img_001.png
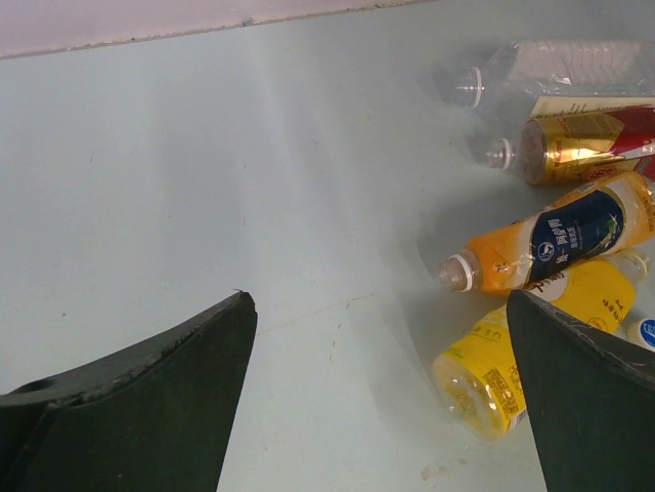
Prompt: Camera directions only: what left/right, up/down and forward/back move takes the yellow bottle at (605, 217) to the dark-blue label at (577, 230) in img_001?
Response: 0.028m left / 0.011m down / 0.009m back.

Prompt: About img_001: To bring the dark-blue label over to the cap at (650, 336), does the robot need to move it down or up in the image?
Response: Down.

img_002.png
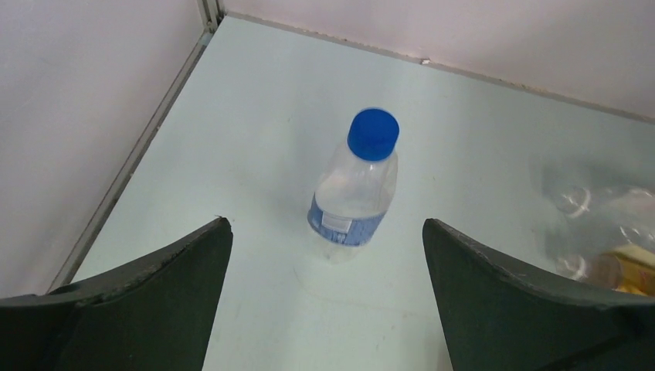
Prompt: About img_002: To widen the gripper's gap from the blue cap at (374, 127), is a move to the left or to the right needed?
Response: Left.

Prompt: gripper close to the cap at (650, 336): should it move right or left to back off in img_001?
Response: Left.

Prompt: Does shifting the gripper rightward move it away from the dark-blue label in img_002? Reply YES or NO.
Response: NO.

